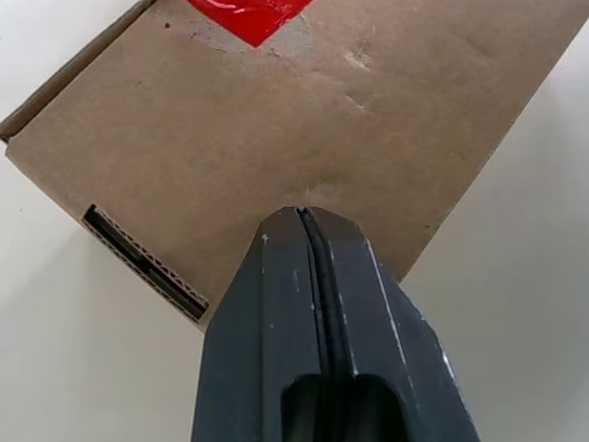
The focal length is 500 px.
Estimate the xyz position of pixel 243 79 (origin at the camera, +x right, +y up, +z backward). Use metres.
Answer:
(-0.012, 0.033, -0.113)

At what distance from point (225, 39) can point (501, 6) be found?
6.8 centimetres

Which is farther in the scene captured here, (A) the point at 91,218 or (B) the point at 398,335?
(A) the point at 91,218

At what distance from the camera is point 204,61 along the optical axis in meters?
0.12

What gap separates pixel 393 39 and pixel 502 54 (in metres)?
0.03

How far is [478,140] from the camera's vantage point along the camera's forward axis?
4.27 inches

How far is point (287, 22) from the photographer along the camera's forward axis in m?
0.12

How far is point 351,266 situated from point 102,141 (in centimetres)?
6.6

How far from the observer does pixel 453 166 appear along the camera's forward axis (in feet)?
0.35

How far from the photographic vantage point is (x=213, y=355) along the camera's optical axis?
0.06 m

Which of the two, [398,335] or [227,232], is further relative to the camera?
[227,232]

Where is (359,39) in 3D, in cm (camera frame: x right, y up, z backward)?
(1.5, 4.4, -11.7)

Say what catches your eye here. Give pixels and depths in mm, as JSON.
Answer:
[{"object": "box", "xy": [365, 103], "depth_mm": 111}]

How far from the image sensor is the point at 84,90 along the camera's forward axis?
11.0 centimetres

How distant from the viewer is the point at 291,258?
7.2 cm

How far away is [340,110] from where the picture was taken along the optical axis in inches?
4.36
